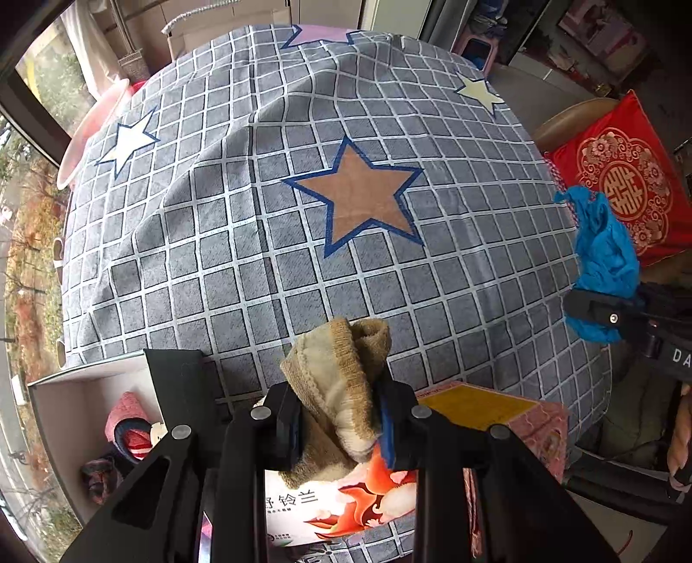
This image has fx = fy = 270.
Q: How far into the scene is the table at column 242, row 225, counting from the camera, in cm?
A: About 25.3cm.
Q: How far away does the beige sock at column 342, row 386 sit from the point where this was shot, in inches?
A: About 3.3in.
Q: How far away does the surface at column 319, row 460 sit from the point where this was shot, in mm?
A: About 77mm.
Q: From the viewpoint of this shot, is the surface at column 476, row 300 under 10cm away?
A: No.
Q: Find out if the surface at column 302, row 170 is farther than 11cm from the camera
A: Yes.
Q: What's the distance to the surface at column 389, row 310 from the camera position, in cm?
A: About 25.2cm.
